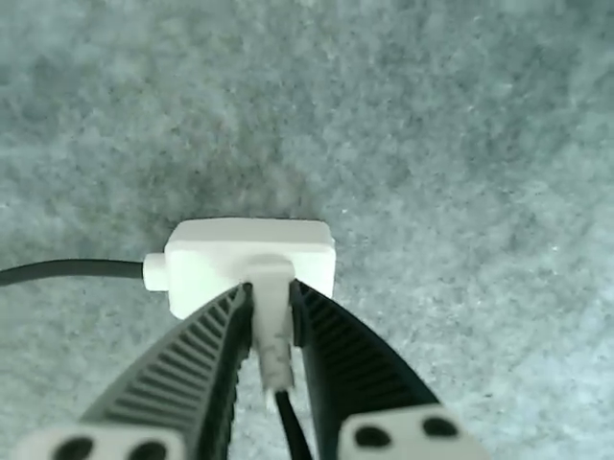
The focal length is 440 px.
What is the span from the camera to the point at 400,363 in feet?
0.314

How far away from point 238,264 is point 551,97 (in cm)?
12.1

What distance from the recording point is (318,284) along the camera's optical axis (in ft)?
0.507

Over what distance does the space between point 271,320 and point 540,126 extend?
0.115 meters

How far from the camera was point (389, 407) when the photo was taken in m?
0.083

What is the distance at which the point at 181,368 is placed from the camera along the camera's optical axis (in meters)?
0.094

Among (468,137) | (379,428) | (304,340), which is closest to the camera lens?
(379,428)

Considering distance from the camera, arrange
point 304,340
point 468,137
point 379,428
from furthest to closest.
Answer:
1. point 468,137
2. point 304,340
3. point 379,428

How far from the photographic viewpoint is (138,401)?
0.278 ft

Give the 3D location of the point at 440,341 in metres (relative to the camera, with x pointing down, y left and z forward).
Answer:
(0.048, -0.060, 0.183)

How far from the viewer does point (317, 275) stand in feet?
0.502

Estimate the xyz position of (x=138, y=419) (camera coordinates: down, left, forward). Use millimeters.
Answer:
(35, 29, 80)

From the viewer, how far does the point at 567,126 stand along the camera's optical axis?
0.153 meters

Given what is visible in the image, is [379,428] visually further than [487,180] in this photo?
No

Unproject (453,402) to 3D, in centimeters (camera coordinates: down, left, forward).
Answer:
(7.8, -6.9, 19.4)

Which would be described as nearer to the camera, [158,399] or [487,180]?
[158,399]

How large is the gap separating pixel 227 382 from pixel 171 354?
14mm

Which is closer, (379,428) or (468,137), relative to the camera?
(379,428)

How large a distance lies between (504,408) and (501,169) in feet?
0.365

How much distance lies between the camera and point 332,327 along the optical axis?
0.110m

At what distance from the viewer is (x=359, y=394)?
0.087 m

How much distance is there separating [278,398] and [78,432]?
50mm
